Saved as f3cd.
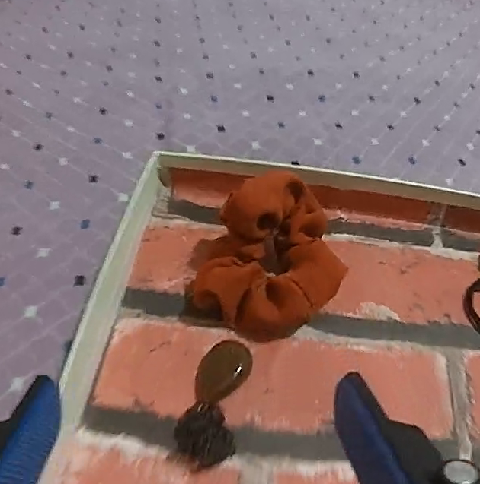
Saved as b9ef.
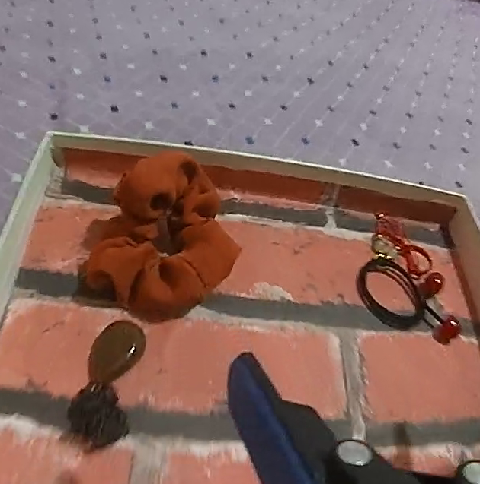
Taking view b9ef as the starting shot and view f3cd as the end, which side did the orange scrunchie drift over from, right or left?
left
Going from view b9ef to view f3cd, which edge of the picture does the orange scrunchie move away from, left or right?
left
